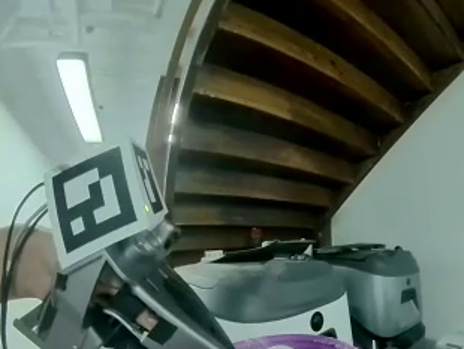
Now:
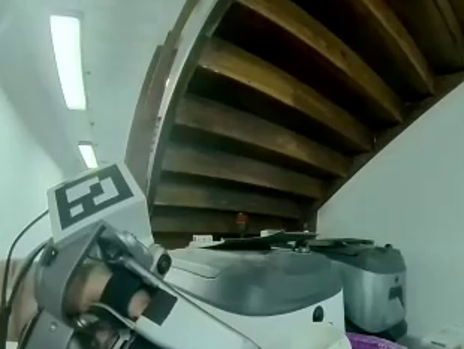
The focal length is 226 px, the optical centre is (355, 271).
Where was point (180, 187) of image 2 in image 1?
[194, 208]
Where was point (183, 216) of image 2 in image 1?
[201, 234]
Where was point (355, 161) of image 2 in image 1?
[361, 166]
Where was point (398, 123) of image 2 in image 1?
[400, 124]
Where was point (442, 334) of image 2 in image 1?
[458, 336]
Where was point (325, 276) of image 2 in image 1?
[325, 282]
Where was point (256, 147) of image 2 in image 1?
[262, 163]
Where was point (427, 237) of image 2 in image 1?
[439, 236]
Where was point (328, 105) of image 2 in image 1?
[327, 115]
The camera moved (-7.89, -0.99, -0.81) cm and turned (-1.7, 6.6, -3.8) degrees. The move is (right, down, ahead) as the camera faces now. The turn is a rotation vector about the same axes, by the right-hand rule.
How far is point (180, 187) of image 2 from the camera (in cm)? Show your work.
In image 1: (194, 208)
Lens distortion: too large to triangulate
Depth by eye ≈ 111.1 cm
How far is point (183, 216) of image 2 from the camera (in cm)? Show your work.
In image 1: (201, 234)
Lens distortion: too large to triangulate
Depth by eye ≈ 129.4 cm
